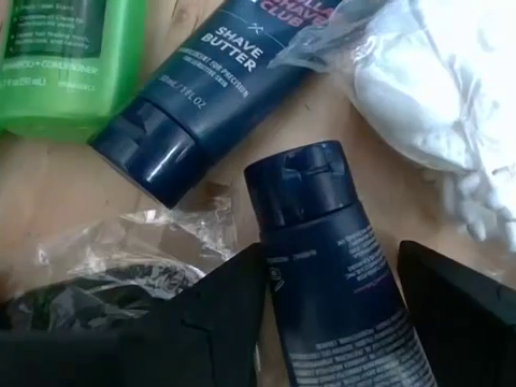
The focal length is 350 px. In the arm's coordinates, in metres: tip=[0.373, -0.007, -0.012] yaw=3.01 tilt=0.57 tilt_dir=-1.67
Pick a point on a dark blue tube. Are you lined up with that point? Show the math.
Dark blue tube: at (338, 268)
Where the gripper would land: (339, 252)
Gap right in the image: about -0.002 m
Gap up in the image: about -0.005 m
Image right, in the arm's axes = (cos(yaw), sin(yaw)) = (cos(3.01), sin(3.01)) = (-0.991, 0.131)
Image up, in the arm's axes = (-sin(yaw), cos(yaw)) = (-0.131, -0.991)
Move = gap right * image right + gap up * image up = -0.002 * (-0.991, 0.131) + (-0.005) * (-0.131, -0.991) = (0.003, 0.005) m
Target = tip + move = (0.373, -0.007) + (0.003, 0.005) = (0.376, -0.002) m
Length of the move = sqrt(0.003^2 + 0.005^2) = 0.006 m
Lined up (within 0.02 m)? 0.006 < 0.02, so yes
